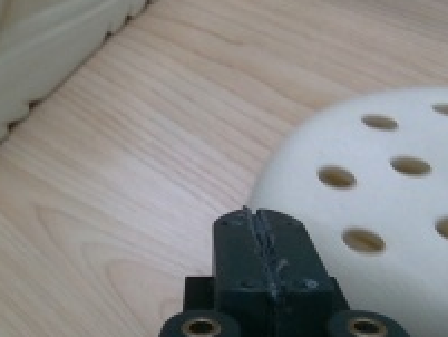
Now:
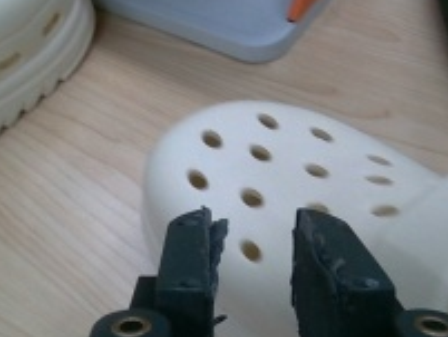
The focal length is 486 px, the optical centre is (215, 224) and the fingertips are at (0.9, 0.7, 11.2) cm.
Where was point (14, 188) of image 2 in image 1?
[127, 95]
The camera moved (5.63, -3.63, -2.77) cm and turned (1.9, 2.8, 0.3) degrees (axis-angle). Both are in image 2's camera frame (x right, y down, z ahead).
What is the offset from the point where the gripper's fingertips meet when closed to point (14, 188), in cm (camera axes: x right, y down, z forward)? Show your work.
Same point in image 1: (127, 95)
Lens distortion: small
Without the rotation = (127, 95) rotated by (-1.9, -2.8, -0.3) degrees = (102, 111)
Shift in x = 102 - 14 = 88 px
Pixels from centre = 102 - 215 = -113 px
Depth = (focal length * move right - pixels from centre * move ahead) / shift = (486 * 5.63 - (-113) * (-2.77)) / 88 = (2736.18 - 313.01) / 88 = 2423.17 / 88 = 27.5 cm
Right of the camera = (x - centre x) * depth / focal length = (14 - 215) * 27.5 / 486 = -11.4 cm
Down from the camera = (y - centre y) * depth / focal length = (188 - 224) * 27.5 / 486 = -2.0 cm
From the fingertips = (right, down, depth) - fingertips = (-11.4, -2.0, 27.5) - (0.9, 0.7, 11.2) = (-12.3, -2.7, 16.3) cm
Between the fingers? no
